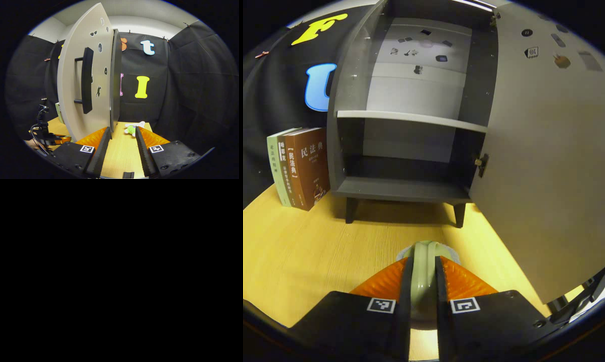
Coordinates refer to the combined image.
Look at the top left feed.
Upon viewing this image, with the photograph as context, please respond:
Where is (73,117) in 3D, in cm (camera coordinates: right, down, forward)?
(-9.3, 6.3, 13.0)

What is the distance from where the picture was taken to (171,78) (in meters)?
0.855

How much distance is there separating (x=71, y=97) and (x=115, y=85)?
0.392m

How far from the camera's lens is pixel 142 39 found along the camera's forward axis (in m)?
0.905

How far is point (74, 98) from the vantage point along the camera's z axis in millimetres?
139

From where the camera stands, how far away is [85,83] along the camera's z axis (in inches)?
4.95

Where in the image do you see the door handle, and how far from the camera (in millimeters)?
(86, 79), 129 millimeters

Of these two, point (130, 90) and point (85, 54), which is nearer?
point (85, 54)

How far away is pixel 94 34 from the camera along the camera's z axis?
0.179m

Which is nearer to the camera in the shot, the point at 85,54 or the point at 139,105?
the point at 85,54

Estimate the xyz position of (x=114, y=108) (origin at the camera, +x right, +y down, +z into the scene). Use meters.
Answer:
(-0.033, 0.141, 0.515)

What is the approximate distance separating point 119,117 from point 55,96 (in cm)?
95.2

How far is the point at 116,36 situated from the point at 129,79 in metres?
0.619

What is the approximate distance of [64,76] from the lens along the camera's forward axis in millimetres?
106

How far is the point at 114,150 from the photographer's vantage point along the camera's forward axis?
1.310ft

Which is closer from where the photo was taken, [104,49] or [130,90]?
[104,49]

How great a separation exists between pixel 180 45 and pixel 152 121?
128.5 cm

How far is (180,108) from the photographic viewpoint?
66.5 centimetres
